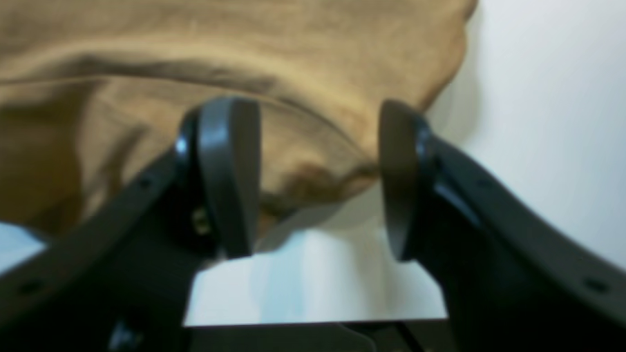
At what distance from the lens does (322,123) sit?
139 millimetres

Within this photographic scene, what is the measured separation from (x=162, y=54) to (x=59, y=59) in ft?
0.119

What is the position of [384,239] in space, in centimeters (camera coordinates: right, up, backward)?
(3.3, -2.9, -17.7)

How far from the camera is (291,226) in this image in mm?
170

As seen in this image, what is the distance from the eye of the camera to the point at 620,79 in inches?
7.19

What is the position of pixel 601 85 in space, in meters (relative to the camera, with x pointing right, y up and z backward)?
(0.143, 0.045, -0.182)

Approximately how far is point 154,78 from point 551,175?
18.6 centimetres

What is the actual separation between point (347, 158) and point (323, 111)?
0.064 feet

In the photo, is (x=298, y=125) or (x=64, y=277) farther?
(x=298, y=125)

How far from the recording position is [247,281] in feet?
0.561

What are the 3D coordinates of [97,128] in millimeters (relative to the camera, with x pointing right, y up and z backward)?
(-79, 17, -138)

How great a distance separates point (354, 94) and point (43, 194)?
0.123 meters

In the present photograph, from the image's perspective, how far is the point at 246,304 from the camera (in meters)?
0.172

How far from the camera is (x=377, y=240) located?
6.95 inches

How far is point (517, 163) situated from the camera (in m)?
0.181

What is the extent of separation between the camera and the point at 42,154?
5.38 inches

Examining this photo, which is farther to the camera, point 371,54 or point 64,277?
point 371,54

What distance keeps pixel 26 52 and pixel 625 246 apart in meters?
0.288

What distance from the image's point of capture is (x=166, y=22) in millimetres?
151

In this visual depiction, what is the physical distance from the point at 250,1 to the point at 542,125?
0.148 meters

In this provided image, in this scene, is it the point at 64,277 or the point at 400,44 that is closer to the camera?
the point at 64,277
